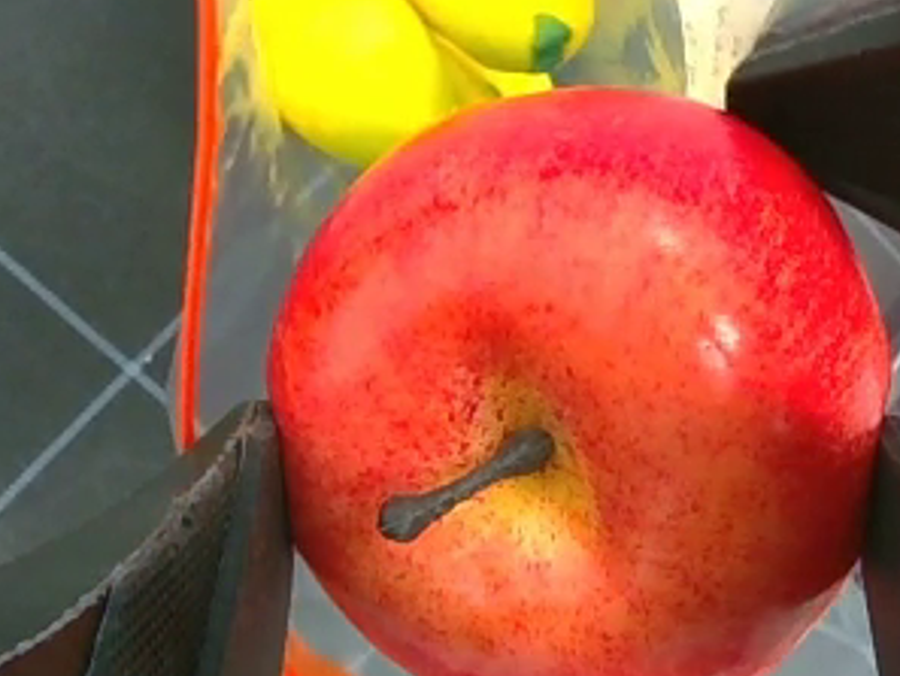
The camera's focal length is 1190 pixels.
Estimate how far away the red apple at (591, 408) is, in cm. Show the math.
Actual size ≈ 6.9 cm
Opposite edges: (270, 354), (870, 456)
Size in pixels = sqrt((870 - 270)^2 + (456 - 354)^2) = 609 px
Depth = focal length * actual size / size in pixels = 1190 * 6.9 / 609 = 13.5 cm
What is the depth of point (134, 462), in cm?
34.0
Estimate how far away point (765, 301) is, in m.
0.124
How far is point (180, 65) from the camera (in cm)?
35.1
